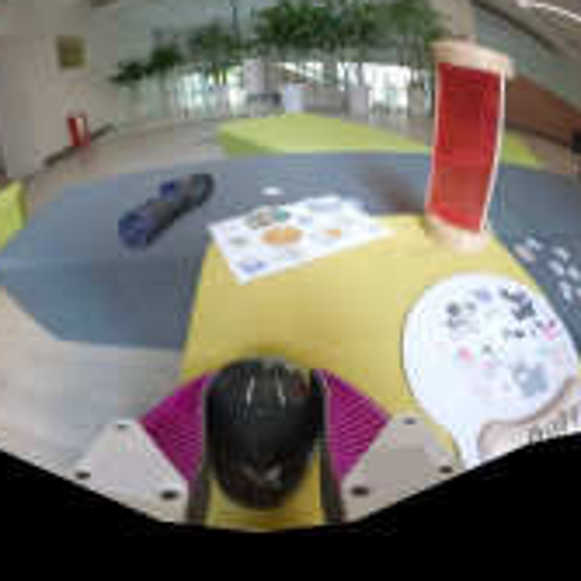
viewer distance to the spot at pixel (36, 186) (m) ... 2.403
the spot at pixel (276, 499) z-depth (m) ... 0.113
the spot at pixel (440, 367) distance to camera (m) ... 0.222
closest between the spot at pixel (92, 50) and the spot at pixel (137, 321) ... spot at pixel (137, 321)
farther one between the spot at pixel (43, 186) and the spot at pixel (67, 398) ... spot at pixel (43, 186)
